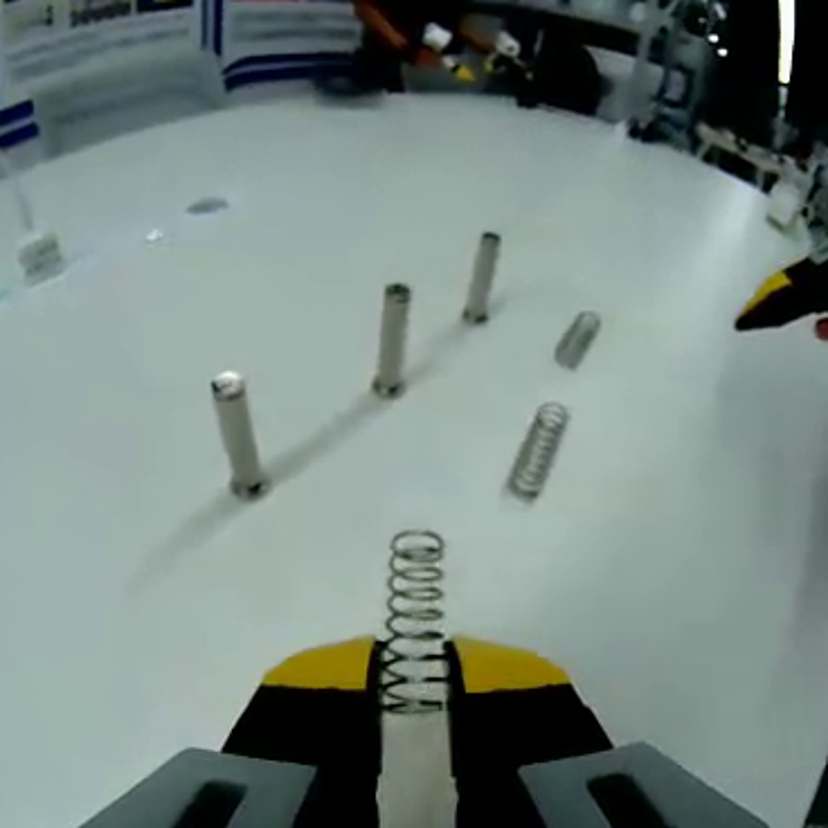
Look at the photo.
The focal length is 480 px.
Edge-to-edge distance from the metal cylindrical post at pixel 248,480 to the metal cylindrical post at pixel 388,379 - 7.4 cm
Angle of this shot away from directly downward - 45°
